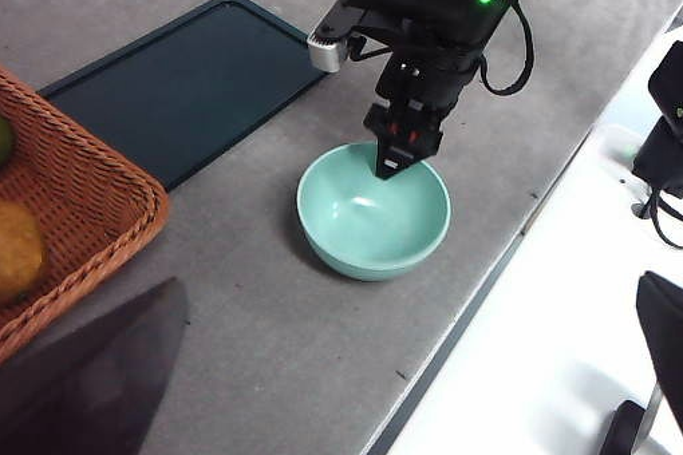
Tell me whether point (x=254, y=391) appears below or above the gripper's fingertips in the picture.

below

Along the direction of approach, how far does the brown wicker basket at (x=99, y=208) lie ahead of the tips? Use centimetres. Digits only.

30.9

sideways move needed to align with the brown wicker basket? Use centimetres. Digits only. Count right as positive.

-23.8

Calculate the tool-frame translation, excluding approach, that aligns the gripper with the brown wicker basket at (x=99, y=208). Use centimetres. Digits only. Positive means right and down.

-23.8, 13.4

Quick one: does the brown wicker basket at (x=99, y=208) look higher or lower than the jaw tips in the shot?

higher

